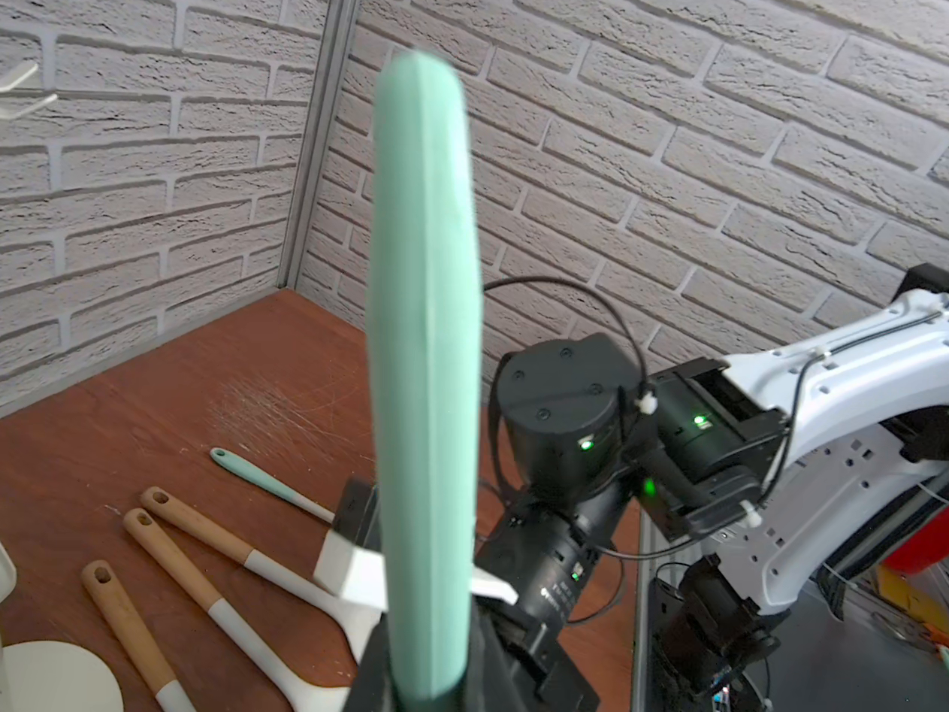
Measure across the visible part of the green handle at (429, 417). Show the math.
Real size ~ 1.1 cm
Edge pixels: (372, 416), (478, 418)
Size in the image = sqrt((478 - 372)**2 + (418 - 416)**2) = 106 px
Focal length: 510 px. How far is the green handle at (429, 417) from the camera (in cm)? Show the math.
Distance = focal length * real size / size in the image = 510 * 1.1 / 106 = 5.3 cm
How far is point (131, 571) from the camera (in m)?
0.46
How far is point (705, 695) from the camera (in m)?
0.53
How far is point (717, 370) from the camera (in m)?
0.32
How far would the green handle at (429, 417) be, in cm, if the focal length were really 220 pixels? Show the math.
Distance = focal length * real size / size in the image = 220 * 1.1 / 106 = 2.3 cm
